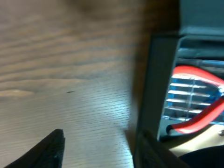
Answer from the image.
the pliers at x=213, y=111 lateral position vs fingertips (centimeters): 12.1 right
